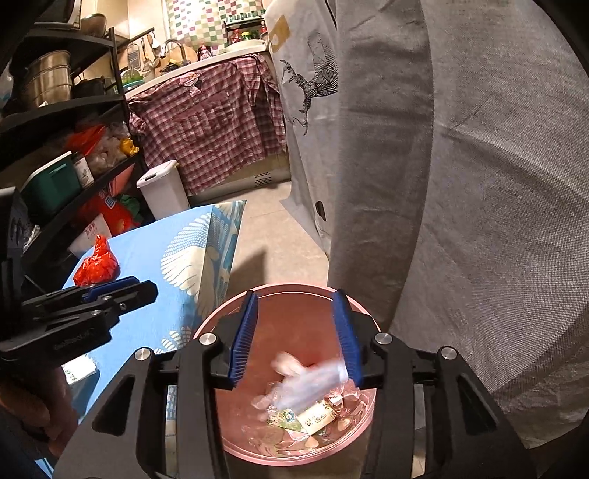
Give me the range from the camera to point column 340, row 59.
A: 10.8cm
B: 18.5cm
C: 31.7cm
D: 6.3cm
B
Straight-line distance, point column 236, row 140 to point column 364, row 334?
A: 30.3cm
B: 119.5cm
C: 60.2cm
B
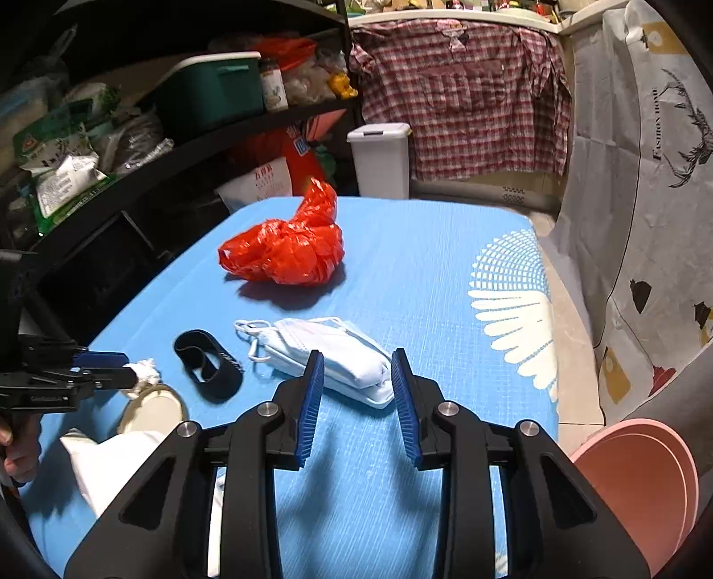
Give me the range from the camera to point column 260, row 127.
A: 47.9cm
B: 77.7cm
A
Straight-line distance, point column 198, row 194 to point column 411, row 414?
A: 63.4cm
B: 104.9cm
C: 38.4cm
A
